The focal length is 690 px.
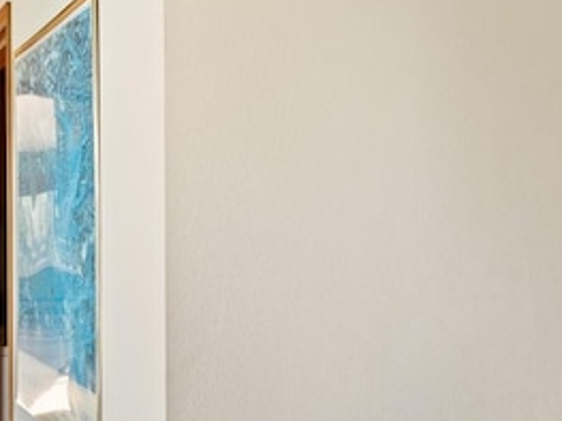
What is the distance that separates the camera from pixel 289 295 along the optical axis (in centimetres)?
115

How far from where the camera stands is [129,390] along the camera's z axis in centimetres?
116

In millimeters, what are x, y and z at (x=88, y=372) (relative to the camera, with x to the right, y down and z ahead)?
(-375, 322, 1353)

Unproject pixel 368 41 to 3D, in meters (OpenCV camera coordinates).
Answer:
(0.16, -0.30, 1.27)

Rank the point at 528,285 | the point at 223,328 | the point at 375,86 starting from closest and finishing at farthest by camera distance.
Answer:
the point at 223,328, the point at 375,86, the point at 528,285

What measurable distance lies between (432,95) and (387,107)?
0.13 m

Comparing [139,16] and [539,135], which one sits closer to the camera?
[139,16]

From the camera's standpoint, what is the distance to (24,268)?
183 cm

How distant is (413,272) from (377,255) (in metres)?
0.10

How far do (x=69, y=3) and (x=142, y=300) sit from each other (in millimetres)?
703

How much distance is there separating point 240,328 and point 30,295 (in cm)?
87

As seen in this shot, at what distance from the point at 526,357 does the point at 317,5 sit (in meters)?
0.90

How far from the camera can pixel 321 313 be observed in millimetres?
1182

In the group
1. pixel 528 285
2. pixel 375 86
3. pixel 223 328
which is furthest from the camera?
pixel 528 285

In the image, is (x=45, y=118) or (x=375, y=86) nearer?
(x=375, y=86)

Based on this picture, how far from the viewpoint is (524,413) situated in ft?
4.98

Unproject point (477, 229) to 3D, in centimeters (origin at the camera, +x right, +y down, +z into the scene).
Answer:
(41, 4, 143)

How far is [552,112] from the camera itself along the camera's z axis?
1609 millimetres

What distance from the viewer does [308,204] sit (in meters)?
1.18

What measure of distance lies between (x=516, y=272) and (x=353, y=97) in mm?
579

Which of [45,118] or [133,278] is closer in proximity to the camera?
[133,278]

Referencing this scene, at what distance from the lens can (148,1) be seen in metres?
1.11

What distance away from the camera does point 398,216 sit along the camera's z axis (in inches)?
50.9
